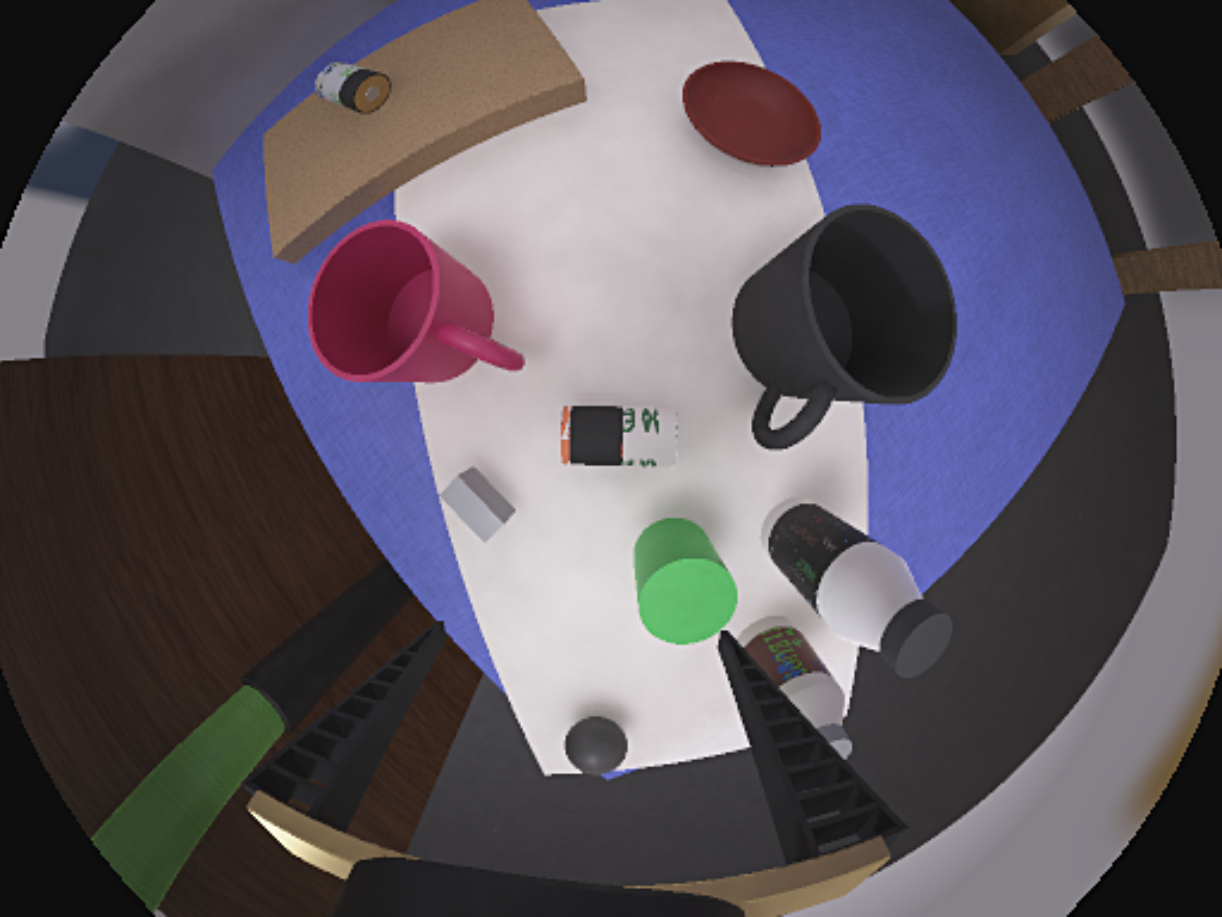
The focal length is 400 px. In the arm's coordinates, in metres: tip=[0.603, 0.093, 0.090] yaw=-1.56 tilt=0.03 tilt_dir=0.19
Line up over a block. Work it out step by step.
Block: at (478, 502)
Going straight down, the gripper lands at: (596, 521)
Error right in the image ≈ -0.066 m
Error up in the image ≈ 0.019 m
Image right, in the arm's axes = (cos(yaw), sin(yaw)) = (cos(-1.56), sin(-1.56)) = (0.011, -1.000)
Image up, in the arm's axes = (-sin(yaw), cos(yaw)) = (1.000, 0.011)
Move = error right · image right + error up · image up = -0.066 · (0.011, -1.000) + 0.019 · (1.000, 0.011) = (0.018, 0.066) m
New position = tip + move = (0.603, 0.093) + (0.018, 0.066) = (0.621, 0.159) m
Length of the move = √(0.018² + 0.066²) = 0.068 m
Lined up before the move (within 0.02 m)? 0.068 ≥ 0.02, so no
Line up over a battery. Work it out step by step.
Battery: at (619, 435)
Going straight down, the gripper lands at: (596, 521)
Error right in the image ≈ 0.014 m
Error up in the image ≈ 0.058 m
Image right, in the arm's axes = (cos(yaw), sin(yaw)) = (cos(-1.56), sin(-1.56)) = (0.011, -1.000)
Image up, in the arm's axes = (-sin(yaw), cos(yaw)) = (1.000, 0.011)
Move = error right · image right + error up · image up = 0.014 · (0.011, -1.000) + 0.058 · (1.000, 0.011) = (0.058, -0.013) m
New position = tip + move = (0.603, 0.093) + (0.058, -0.013) = (0.661, 0.080) m
Length of the move = √(0.058² + (-0.013)²) = 0.059 m
Lined up before the move (within 0.02 m)? 0.059 ≥ 0.02, so no
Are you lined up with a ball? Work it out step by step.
Ball: at (595, 746)
Going straight down, the gripper lands at: (596, 521)
Error right in the image ≈ 0.001 m
Error up in the image ≈ -0.161 m
Image right, in the arm's axes = (cos(yaw), sin(yaw)) = (cos(-1.56), sin(-1.56)) = (0.011, -1.000)
Image up, in the arm's axes = (-sin(yaw), cos(yaw)) = (1.000, 0.011)
Move = error right · image right + error up · image up = 0.001 · (0.011, -1.000) + (-0.161) · (1.000, 0.011) = (-0.161, -0.003) m
New position = tip + move = (0.603, 0.093) + (-0.161, -0.003) = (0.442, 0.090) m
Length of the move = √((-0.161)² + (-0.003)²) = 0.161 m
Lined up (within 0.02 m)? 0.161 ≥ 0.02, so no
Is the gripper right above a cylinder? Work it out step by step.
Cylinder: at (681, 583)
Going straight down, the gripper lands at: (596, 521)
Error right in the image ≈ 0.045 m
Error up in the image ≈ -0.010 m
Image right, in the arm's axes = (cos(yaw), sin(yaw)) = (cos(-1.56), sin(-1.56)) = (0.011, -1.000)
Image up, in the arm's axes = (-sin(yaw), cos(yaw)) = (1.000, 0.011)
Move = error right · image right + error up · image up = 0.045 · (0.011, -1.000) + (-0.010) · (1.000, 0.011) = (-0.010, -0.045) m
New position = tip + move = (0.603, 0.093) + (-0.010, -0.045) = (0.593, 0.048) m
Length of the move = √((-0.010)² + (-0.045)²) = 0.046 m
Lined up (within 0.02 m)? 0.046 ≥ 0.02, so no
